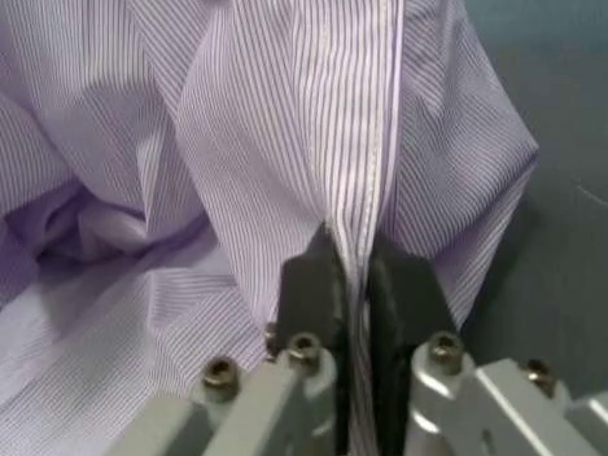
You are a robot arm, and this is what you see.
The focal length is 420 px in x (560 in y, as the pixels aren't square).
<question>Which one is closer to the lens, the spot at x=326, y=21 or the spot at x=511, y=249, in this image?
A. the spot at x=511, y=249 B. the spot at x=326, y=21</question>
<answer>B</answer>
<question>Depth reading at the spot at x=315, y=8?
A. 292 mm B. 598 mm C. 69 mm D. 142 mm</question>
<answer>D</answer>
<question>Check: the spot at x=236, y=167 nearer than 80 mm to camera?
A. Yes B. No</question>
<answer>B</answer>
